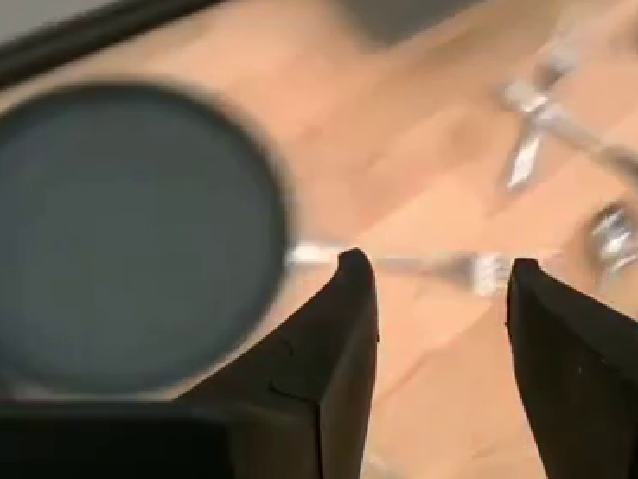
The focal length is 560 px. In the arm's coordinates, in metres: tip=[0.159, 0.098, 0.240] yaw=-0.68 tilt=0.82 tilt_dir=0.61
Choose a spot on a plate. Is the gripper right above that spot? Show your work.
Plate: at (111, 232)
Spot straight below the gripper: (288, 397)
Error right in the picture ≈ -0.109 m
Error up in the picture ≈ 0.084 m
Picture right, in the arm's axes = (cos(yaw), sin(yaw)) = (cos(-0.68), sin(-0.68)) = (0.778, -0.629)
Picture up, in the arm's axes = (-sin(yaw), cos(yaw)) = (0.629, 0.778)
Move = error right · picture right + error up · picture up = -0.109 · (0.778, -0.629) + 0.084 · (0.629, 0.778) = (-0.032, 0.134) m
Target = tip + move = (0.159, 0.098) + (-0.032, 0.134) = (0.127, 0.232) m
Distance to move = √((-0.032)² + 0.134²) = 0.138 m
Lined up (within 0.02 m)? 0.138 ≥ 0.02, so no
